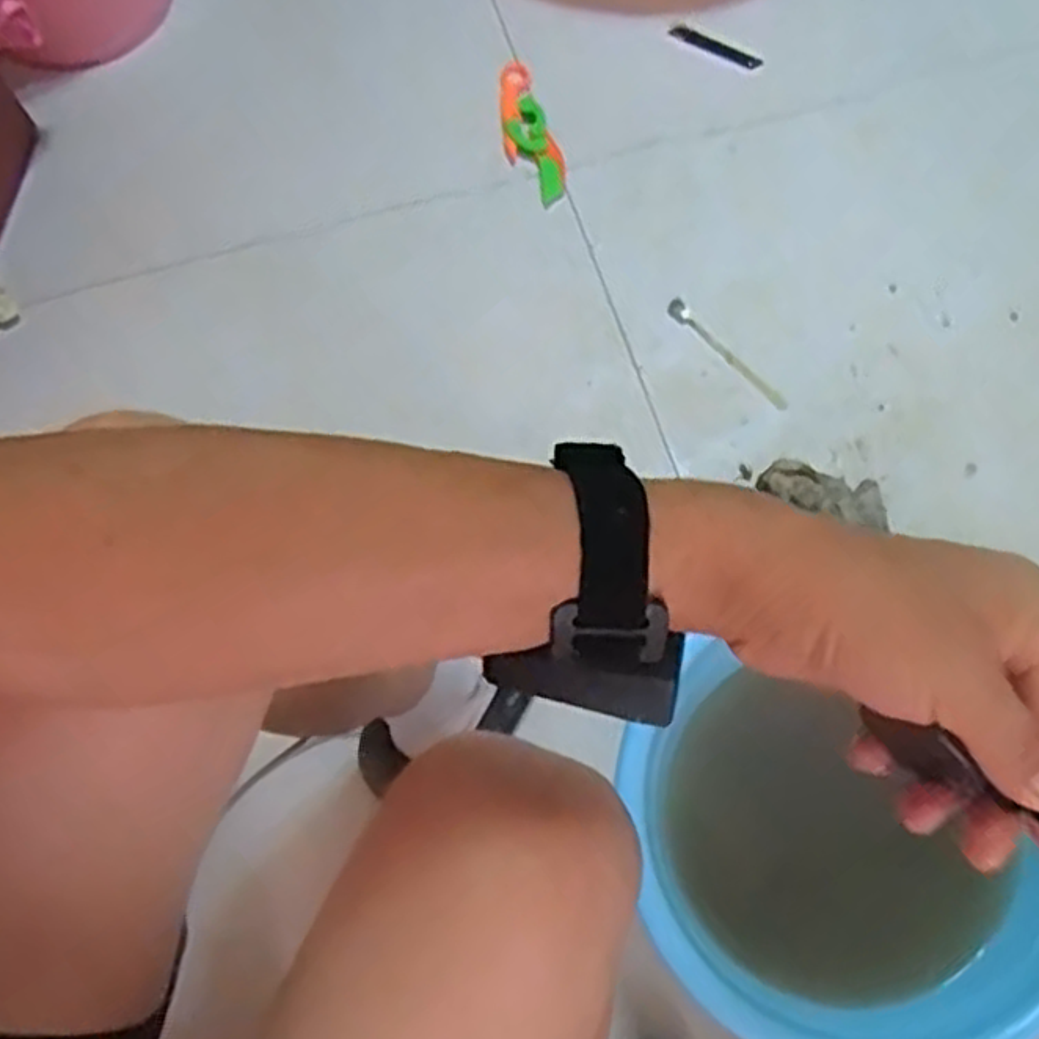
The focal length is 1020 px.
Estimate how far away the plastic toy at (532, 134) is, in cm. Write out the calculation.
Opposite edges: (501, 69), (555, 203)
Actual size ~ 13.7 cm
Apparent size = sqrt((555 - 501)**2 + (203 - 69)**2) = 144 px
Depth = focal length * actual size / apparent size = 1020 * 13.7 / 144 = 97.0 cm
